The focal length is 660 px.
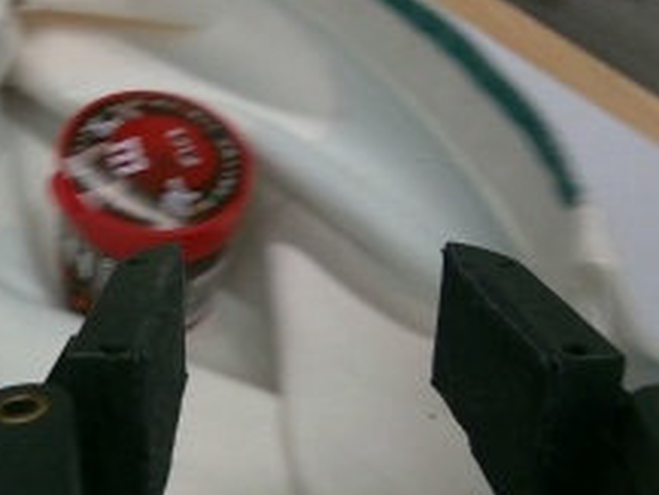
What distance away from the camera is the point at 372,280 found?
243 millimetres

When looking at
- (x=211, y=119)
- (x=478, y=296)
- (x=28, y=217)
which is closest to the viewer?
(x=478, y=296)

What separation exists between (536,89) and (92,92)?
290 millimetres

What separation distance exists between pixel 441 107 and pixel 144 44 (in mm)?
139

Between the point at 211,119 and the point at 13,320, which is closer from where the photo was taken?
the point at 13,320

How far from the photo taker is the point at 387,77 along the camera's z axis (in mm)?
260

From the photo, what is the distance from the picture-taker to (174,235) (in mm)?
197

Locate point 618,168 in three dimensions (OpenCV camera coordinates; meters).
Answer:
(0.171, -0.047, 0.415)

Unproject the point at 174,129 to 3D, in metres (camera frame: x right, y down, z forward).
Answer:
(-0.052, -0.040, 0.217)

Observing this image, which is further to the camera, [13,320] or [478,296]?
[13,320]

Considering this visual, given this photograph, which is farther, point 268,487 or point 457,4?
point 457,4

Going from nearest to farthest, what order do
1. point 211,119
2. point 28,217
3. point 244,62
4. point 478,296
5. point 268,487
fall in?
1. point 478,296
2. point 268,487
3. point 211,119
4. point 28,217
5. point 244,62

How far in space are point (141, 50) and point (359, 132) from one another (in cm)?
10.9

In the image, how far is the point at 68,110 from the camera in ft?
0.871

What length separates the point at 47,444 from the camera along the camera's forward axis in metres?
0.060

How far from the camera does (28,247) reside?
237 millimetres

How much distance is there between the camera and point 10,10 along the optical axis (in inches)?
10.18

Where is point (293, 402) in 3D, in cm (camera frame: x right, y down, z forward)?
(-1.2, 4.9, 20.8)

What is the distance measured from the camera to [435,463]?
202 millimetres

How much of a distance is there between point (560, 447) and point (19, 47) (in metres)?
0.270

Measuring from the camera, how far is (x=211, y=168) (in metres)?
0.213

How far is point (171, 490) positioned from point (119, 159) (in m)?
0.103

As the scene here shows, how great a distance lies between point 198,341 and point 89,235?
0.245 feet
